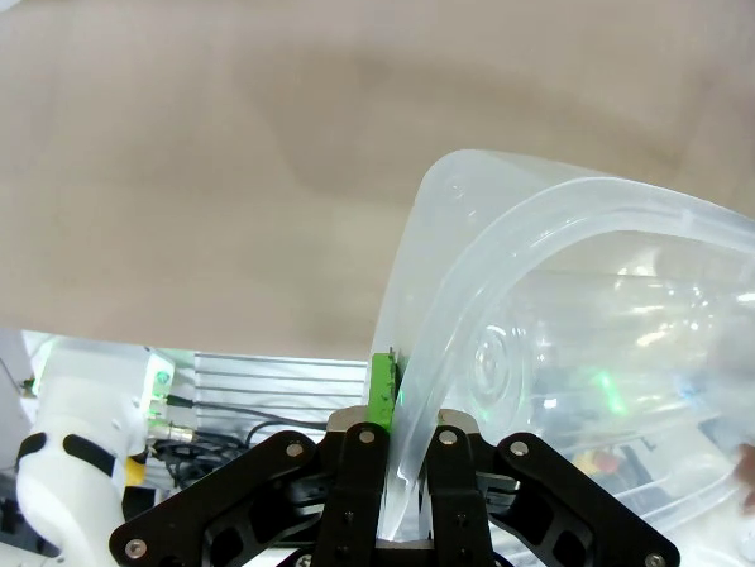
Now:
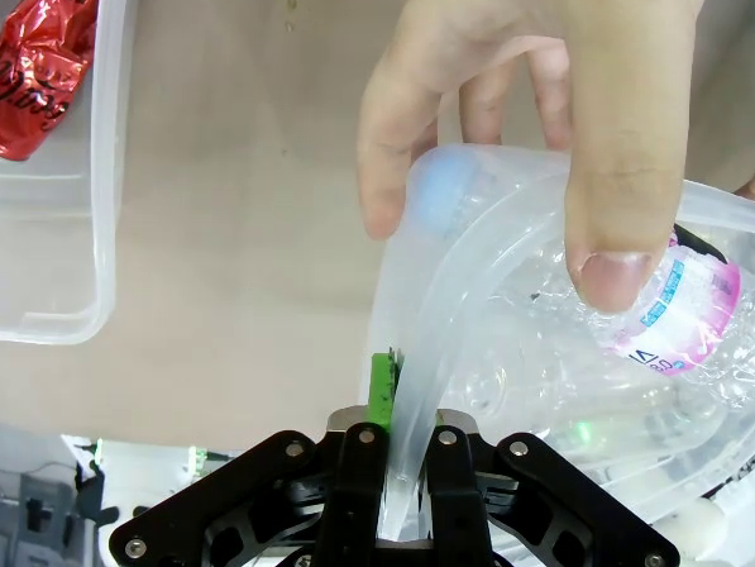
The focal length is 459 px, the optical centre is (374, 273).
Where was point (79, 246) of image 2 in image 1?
[40, 16]
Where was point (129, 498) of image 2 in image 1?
[62, 424]
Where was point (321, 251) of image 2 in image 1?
[319, 19]
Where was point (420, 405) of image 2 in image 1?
moved
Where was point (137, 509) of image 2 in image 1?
[69, 439]
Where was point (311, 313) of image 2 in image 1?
[301, 111]
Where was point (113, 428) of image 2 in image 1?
[44, 309]
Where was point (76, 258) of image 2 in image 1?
[34, 34]
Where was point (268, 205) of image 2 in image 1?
out of view
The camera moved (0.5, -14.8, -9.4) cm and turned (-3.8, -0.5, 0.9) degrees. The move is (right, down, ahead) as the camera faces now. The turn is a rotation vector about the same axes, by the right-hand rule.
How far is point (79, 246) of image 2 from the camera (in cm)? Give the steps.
Match in image 1: (40, 16)
Lens distortion: too large to triangulate
Depth ~ 28.1 cm
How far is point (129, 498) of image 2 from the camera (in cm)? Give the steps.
Match in image 1: (62, 424)
Lens distortion: too large to triangulate
Depth ~ 45.9 cm
